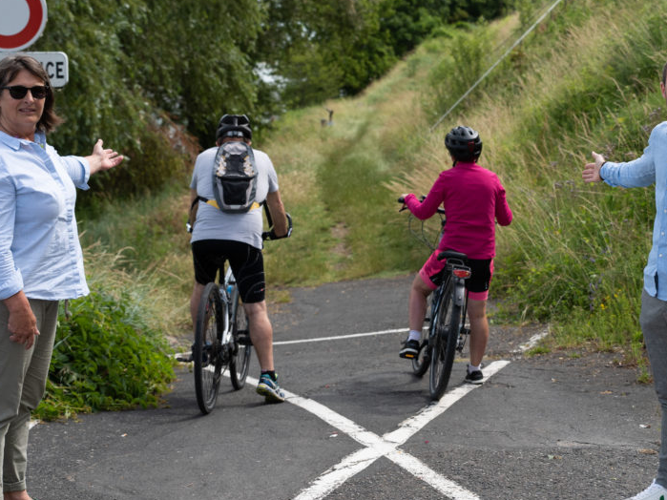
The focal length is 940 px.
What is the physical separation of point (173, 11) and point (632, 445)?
15678 millimetres

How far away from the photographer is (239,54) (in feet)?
71.9

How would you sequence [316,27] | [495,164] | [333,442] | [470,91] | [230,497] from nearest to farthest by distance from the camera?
[230,497]
[333,442]
[495,164]
[470,91]
[316,27]

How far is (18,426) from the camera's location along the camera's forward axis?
4294mm

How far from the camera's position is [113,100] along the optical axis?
52.3 feet

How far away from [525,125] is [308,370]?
25.1ft

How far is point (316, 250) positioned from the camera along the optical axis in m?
17.4

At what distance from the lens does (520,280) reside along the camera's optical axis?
10.5 m

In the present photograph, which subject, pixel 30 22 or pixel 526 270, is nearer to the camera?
pixel 30 22

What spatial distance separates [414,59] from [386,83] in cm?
206

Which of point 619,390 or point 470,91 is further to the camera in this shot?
point 470,91

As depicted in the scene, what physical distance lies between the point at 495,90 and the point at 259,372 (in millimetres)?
14199

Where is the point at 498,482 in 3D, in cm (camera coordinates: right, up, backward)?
(87, -122, -493)

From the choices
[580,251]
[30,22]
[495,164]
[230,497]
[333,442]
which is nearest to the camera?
[230,497]

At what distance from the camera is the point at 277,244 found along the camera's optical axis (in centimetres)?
1767

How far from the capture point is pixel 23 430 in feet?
14.2

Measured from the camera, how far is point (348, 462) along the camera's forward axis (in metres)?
5.32

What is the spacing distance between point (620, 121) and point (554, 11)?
12235mm

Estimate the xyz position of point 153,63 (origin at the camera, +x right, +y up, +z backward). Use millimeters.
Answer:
(-3607, 3735, -18911)

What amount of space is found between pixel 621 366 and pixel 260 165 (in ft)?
10.8

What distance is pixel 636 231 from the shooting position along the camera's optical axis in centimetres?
931

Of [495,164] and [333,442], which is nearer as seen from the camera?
[333,442]

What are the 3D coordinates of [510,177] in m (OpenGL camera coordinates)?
(2.44, 1.00, -12.93)
